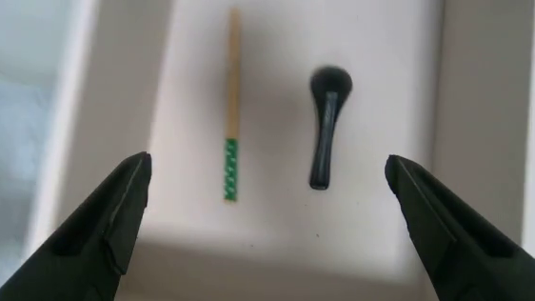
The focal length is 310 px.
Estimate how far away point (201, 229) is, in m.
0.37
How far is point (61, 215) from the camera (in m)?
0.24
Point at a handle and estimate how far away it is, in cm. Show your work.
Position in the image: (320, 170)
Edge pixels: (318, 189), (328, 92)
Size in pixels = √((328 − 318)² + (189 − 92)²) = 98 px
Actual size ≈ 10.7 cm
Distance = focal length × actual size / size in pixels = 310 × 10.7 / 98 = 33.8 cm
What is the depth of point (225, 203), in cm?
36.4
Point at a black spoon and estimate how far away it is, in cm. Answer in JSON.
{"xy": [330, 79], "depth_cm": 34.1}
